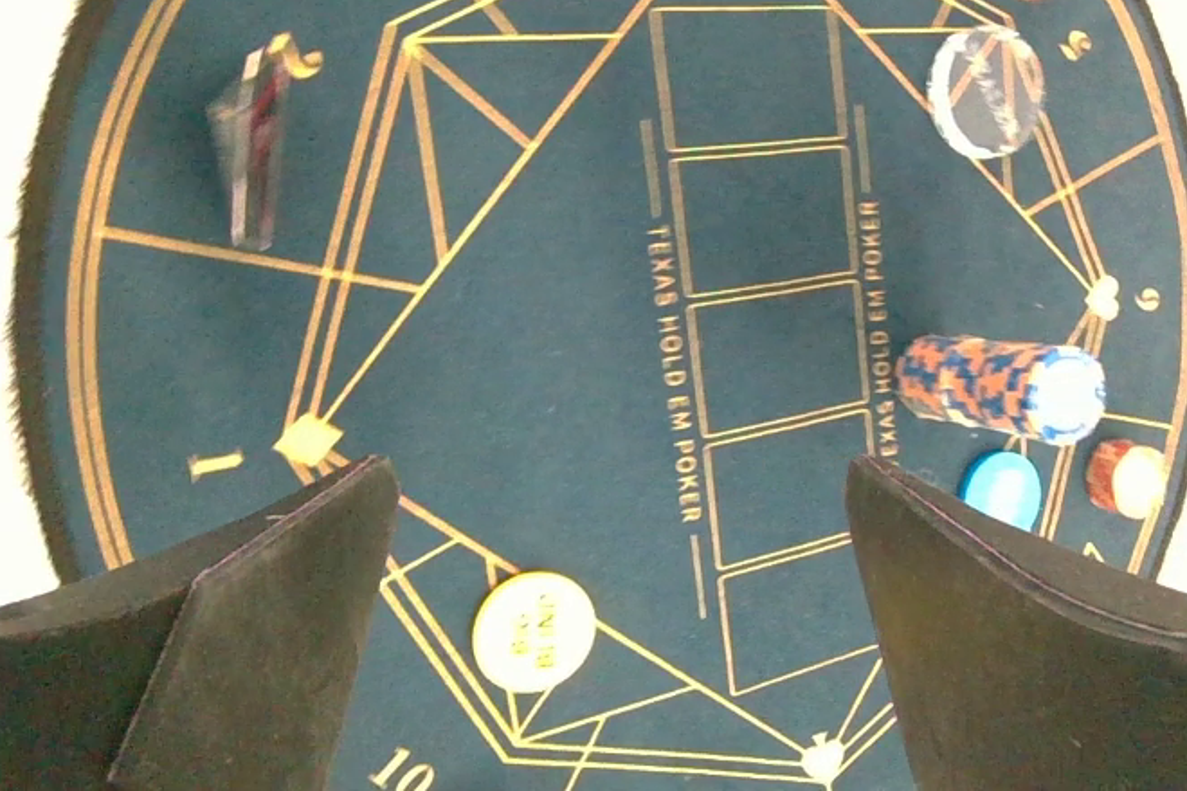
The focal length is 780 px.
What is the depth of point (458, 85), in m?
0.300
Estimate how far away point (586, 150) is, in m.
0.320
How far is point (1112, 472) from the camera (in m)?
0.421
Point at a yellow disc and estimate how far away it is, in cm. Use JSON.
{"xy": [534, 629], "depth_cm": 32.3}
